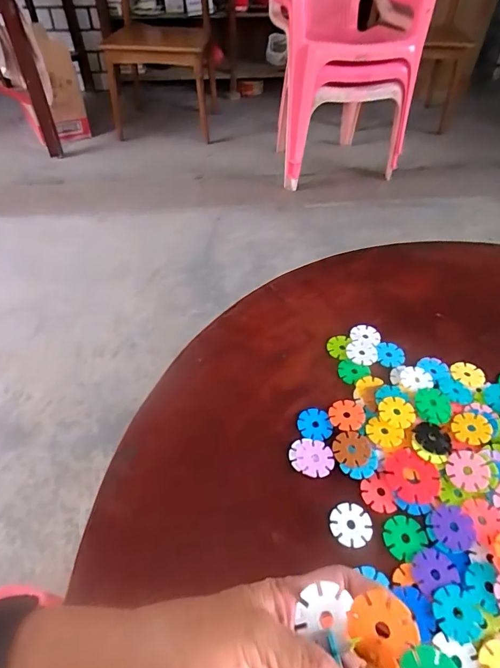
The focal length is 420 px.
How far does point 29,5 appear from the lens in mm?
1864

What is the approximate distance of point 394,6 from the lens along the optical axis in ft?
4.659

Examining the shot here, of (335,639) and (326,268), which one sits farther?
(326,268)

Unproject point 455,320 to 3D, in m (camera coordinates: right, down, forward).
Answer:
(0.236, -0.016, 0.486)

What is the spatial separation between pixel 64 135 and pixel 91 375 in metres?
1.367

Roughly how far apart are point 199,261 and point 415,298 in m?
0.917

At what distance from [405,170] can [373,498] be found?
64.32 inches

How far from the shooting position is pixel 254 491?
1.164 feet

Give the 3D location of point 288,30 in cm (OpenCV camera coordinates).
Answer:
(12.8, -100.6, 133.2)

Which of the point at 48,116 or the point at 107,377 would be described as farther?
the point at 48,116

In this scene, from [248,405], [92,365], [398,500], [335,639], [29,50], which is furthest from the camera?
[29,50]

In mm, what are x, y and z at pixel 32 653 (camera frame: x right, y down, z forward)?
(-101, 147, 206)

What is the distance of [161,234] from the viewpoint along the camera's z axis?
4.828 feet

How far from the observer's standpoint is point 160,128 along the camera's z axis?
198.5 cm

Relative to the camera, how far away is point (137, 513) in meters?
0.337

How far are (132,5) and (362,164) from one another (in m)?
1.238

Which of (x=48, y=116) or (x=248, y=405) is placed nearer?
(x=248, y=405)

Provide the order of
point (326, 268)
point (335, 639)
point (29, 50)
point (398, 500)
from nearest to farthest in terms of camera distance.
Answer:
1. point (335, 639)
2. point (398, 500)
3. point (326, 268)
4. point (29, 50)

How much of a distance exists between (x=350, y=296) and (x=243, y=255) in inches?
35.21

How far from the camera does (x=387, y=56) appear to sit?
124.3cm

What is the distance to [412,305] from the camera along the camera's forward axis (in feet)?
1.634

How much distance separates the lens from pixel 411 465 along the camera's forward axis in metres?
0.361

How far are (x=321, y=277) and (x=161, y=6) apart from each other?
2078 millimetres
